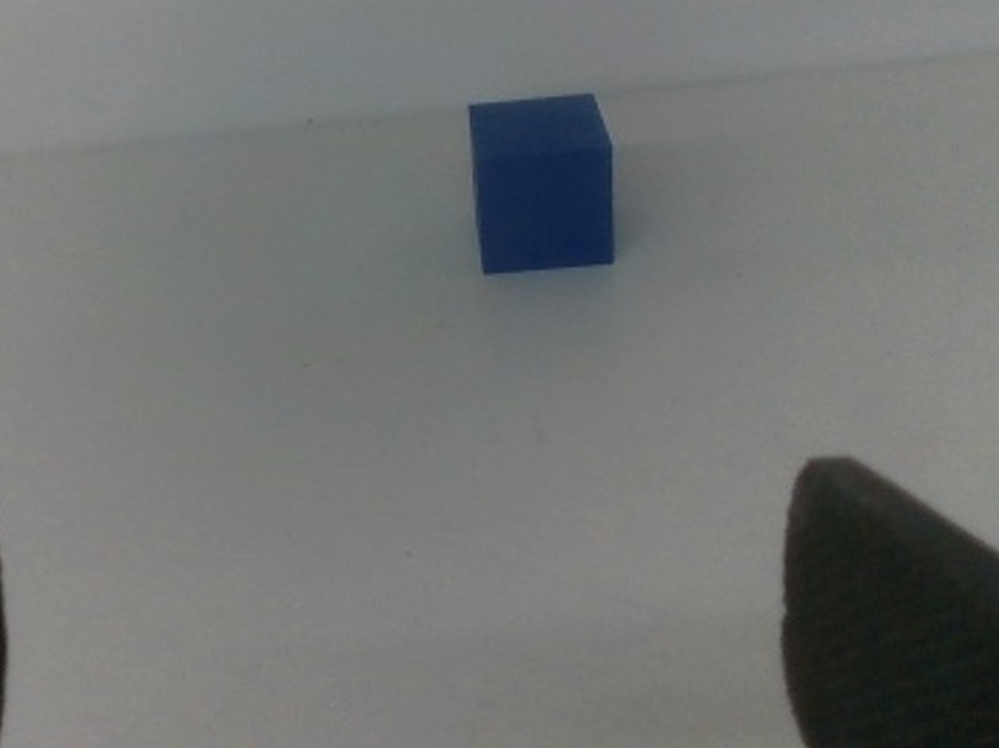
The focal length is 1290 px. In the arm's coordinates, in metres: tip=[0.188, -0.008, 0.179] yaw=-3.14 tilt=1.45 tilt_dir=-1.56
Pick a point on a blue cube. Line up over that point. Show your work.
Blue cube: at (542, 186)
Going straight down, the gripper lands: below the picture
Error right in the picture: about 0.059 m
Error up in the picture: about 0.348 m
Picture right, in the arm's axes = (cos(yaw), sin(yaw)) = (cos(-3.14), sin(-3.14)) = (-1.000, -0.002)
Picture up, in the arm's axes = (-sin(yaw), cos(yaw)) = (0.002, -1.000)
Move = error right * picture right + error up * picture up = 0.059 * (-1.000, -0.002) + 0.348 * (0.002, -1.000) = (-0.058, -0.348) m
New position = tip + move = (0.188, -0.008) + (-0.058, -0.348) = (0.130, -0.356) m
Length of the move = sqrt((-0.058)^2 + (-0.348)^2) = 0.353 m
Lined up before moving (within 0.02 m)? 0.353 >= 0.02, so no
